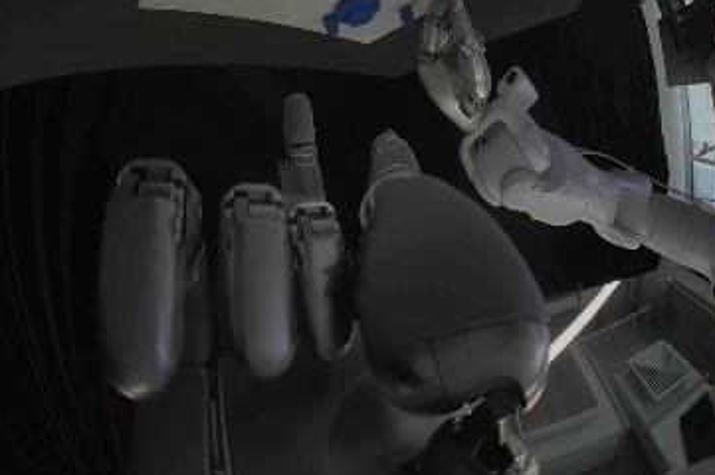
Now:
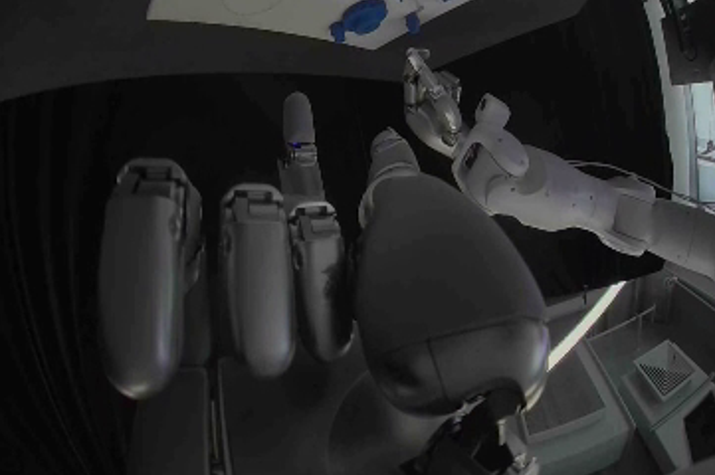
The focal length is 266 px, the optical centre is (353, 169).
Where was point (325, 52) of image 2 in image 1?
[319, 45]
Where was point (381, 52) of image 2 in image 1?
[375, 46]
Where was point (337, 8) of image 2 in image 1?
[330, 0]
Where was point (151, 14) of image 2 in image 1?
[142, 3]
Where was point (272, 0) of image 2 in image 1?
out of view
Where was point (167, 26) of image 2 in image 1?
[158, 15]
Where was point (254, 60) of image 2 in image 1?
[247, 52]
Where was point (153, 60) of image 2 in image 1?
[145, 50]
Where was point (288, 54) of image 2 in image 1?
[281, 46]
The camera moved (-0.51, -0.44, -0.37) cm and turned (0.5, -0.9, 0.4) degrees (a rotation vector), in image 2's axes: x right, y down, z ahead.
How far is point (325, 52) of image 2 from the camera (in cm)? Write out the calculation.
In image 1: (319, 45)
Lens distortion: too large to triangulate
Estimated depth ~ 44.5 cm
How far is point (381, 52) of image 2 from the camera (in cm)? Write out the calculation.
In image 1: (375, 46)
Lens distortion: too large to triangulate
Estimated depth ~ 53.0 cm
